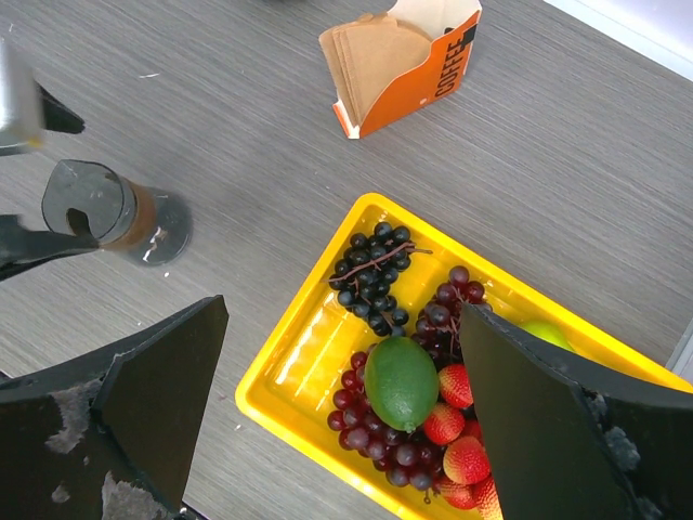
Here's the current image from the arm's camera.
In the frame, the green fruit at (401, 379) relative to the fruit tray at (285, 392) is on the right.
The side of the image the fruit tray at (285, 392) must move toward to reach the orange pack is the right.
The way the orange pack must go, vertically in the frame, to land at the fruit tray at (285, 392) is down.
